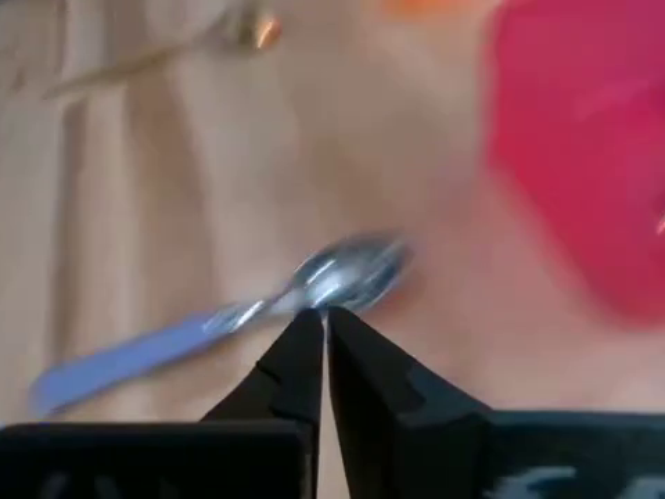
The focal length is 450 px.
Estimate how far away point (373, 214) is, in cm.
21.6
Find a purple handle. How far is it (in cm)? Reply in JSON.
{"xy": [75, 380], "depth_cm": 19.3}
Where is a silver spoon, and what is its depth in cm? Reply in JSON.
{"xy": [349, 272], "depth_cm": 18.5}
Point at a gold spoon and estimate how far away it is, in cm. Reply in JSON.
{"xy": [245, 25], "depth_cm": 31.1}
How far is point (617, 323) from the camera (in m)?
0.167
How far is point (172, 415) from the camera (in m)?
0.182
